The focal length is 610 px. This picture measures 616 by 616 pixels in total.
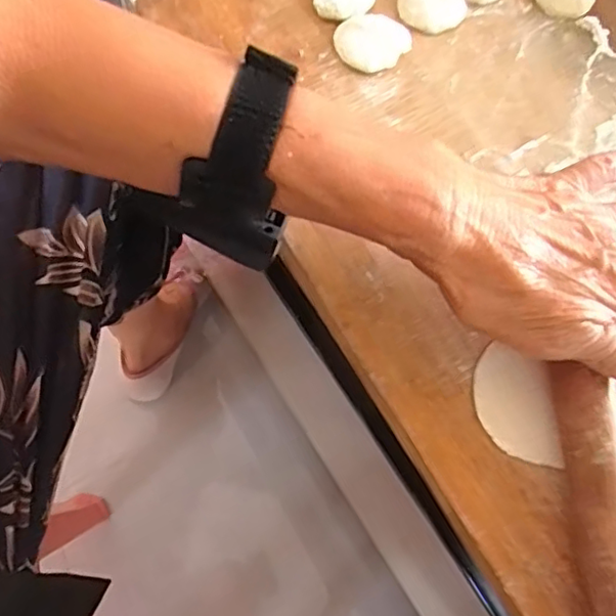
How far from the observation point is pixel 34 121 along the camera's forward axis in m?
0.213

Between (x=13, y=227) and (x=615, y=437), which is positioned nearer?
(x=615, y=437)

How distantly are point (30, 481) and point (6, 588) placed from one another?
0.057 metres

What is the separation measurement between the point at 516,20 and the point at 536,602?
325 mm

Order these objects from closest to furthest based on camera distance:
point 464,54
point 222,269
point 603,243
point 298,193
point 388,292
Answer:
point 298,193 → point 603,243 → point 388,292 → point 464,54 → point 222,269

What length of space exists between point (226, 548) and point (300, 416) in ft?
0.564

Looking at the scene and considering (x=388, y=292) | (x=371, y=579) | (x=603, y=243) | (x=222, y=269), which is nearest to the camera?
(x=603, y=243)

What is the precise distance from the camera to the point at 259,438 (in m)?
0.736

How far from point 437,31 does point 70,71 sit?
248 mm

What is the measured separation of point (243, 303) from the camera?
74.9cm

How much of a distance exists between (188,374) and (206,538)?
0.192 metres

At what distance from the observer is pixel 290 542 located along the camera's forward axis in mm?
705

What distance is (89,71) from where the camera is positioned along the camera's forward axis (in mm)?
202

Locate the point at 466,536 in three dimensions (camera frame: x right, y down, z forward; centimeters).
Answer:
(6.9, 10.0, 27.1)

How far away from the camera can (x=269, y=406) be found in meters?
0.741

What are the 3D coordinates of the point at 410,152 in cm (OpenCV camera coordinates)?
(4.0, -6.0, 23.7)

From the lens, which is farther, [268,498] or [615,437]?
[268,498]

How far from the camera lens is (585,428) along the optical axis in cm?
26.3

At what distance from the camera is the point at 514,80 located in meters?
0.362

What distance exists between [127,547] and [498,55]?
2.028ft

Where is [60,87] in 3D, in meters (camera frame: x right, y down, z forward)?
(-0.084, -0.075, 0.203)

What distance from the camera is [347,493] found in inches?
27.99
